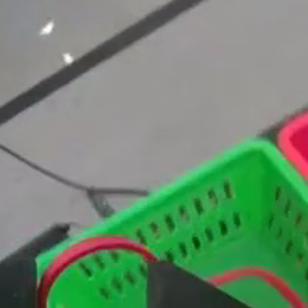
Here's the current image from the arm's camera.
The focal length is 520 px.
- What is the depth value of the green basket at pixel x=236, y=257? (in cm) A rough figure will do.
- I'd estimate 25 centimeters.
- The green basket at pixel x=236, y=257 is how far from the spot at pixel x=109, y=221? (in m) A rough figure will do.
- The distance is about 0.07 meters.
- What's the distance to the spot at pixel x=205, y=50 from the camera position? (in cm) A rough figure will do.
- About 160 centimeters from the camera.
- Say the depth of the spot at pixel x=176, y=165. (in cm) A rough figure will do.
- Maybe 142 centimeters.
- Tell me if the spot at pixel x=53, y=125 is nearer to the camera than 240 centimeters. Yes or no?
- yes
